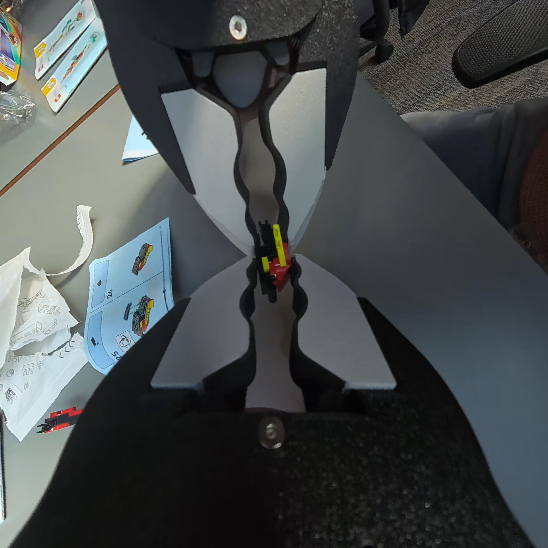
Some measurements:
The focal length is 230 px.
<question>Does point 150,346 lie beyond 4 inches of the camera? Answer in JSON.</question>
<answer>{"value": false}</answer>
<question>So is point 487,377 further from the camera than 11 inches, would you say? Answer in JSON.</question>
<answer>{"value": false}</answer>
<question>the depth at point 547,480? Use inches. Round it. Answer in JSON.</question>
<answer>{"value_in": 4}</answer>
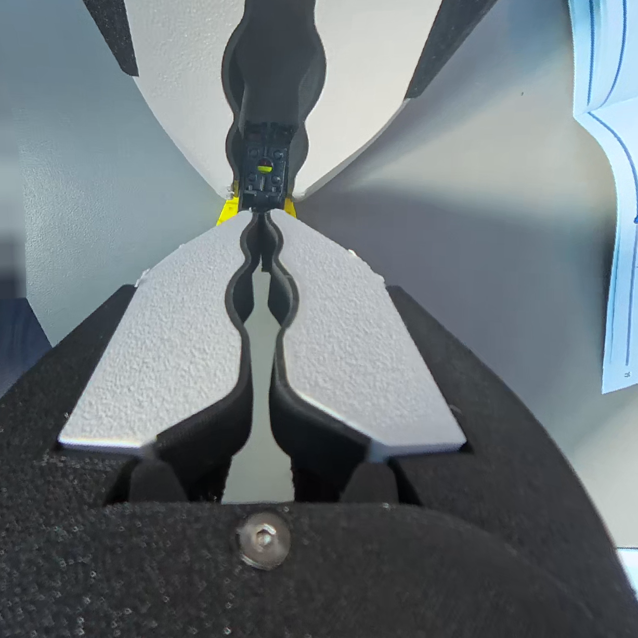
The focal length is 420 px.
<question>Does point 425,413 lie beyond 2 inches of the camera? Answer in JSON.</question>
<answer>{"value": true}</answer>
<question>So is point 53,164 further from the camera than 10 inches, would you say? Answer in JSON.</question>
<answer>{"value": false}</answer>
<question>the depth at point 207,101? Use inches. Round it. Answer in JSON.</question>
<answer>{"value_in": 4}</answer>
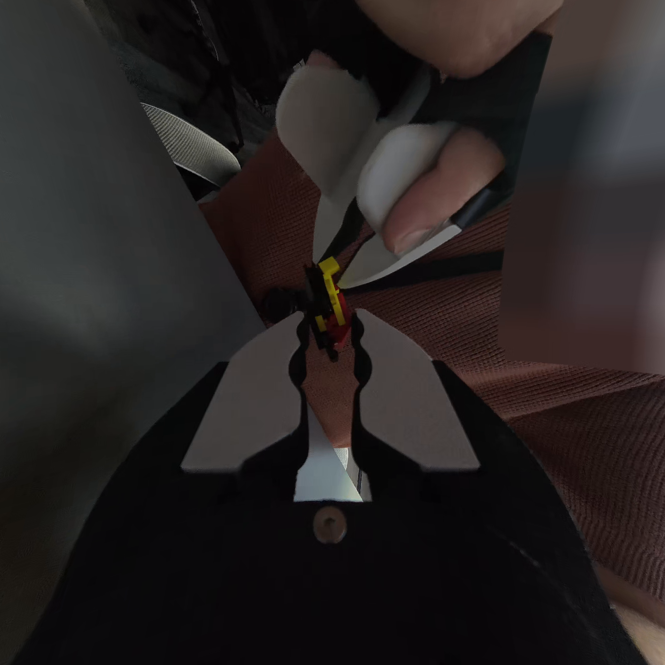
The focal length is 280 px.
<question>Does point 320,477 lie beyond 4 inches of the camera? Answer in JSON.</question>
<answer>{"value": true}</answer>
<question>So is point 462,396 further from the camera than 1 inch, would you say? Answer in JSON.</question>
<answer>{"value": true}</answer>
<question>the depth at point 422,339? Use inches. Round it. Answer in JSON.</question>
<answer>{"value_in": 9}</answer>
